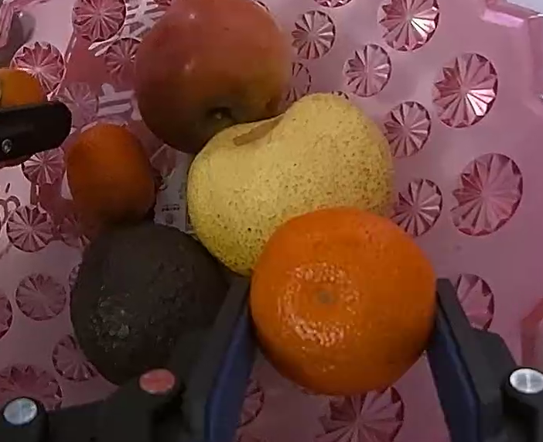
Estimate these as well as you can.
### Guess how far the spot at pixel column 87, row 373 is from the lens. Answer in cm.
Around 16.9 cm.

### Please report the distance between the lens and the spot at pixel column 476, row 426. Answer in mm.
Around 70 mm.

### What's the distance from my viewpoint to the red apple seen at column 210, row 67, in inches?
Around 6.6 in.

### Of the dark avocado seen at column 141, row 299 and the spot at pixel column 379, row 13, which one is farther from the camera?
The spot at pixel column 379, row 13.

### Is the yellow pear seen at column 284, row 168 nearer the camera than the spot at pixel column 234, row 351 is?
No.

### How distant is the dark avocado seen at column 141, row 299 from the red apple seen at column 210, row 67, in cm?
Around 8.6 cm.

